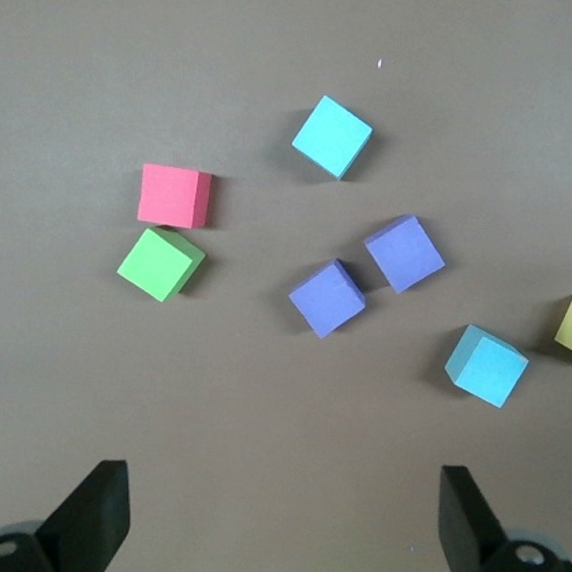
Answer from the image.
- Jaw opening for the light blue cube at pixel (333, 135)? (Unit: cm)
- 6.1cm
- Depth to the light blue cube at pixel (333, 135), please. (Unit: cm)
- 53.6cm
